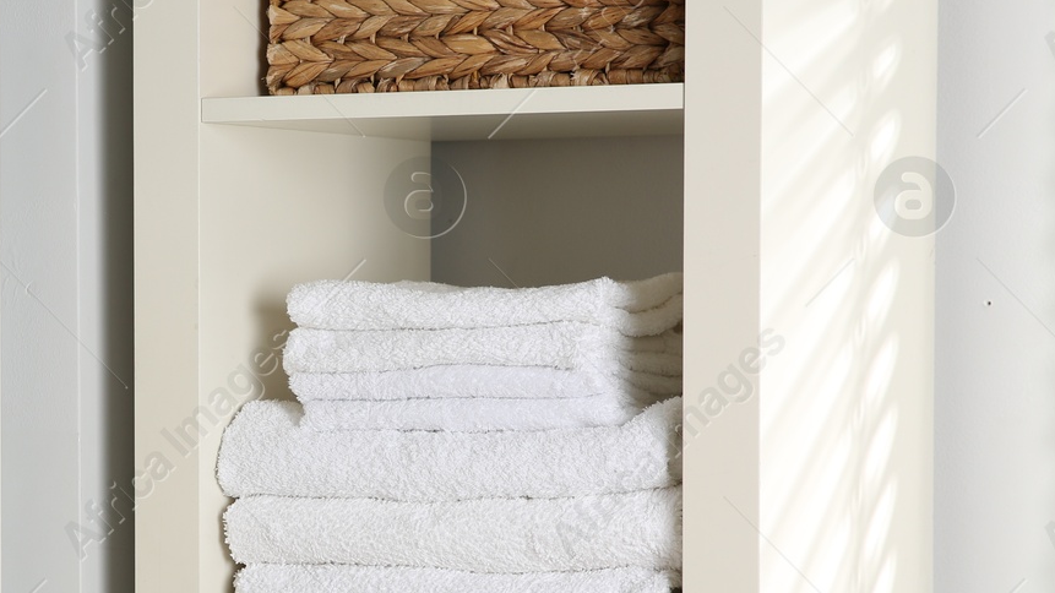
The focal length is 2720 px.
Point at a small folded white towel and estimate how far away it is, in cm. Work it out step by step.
Pixel: (445, 458)
Edges: (218, 462), (676, 458)
Apparent size = √((676 − 218)² + (462 − 458)²) = 458 px
Physical size ≈ 29.8 cm
Depth = focal length × physical size ÷ apparent size = 2720 × 29.8 ÷ 458 = 177.0 cm
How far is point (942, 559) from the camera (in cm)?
206.7
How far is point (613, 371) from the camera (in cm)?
174.2
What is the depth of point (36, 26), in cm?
186.4
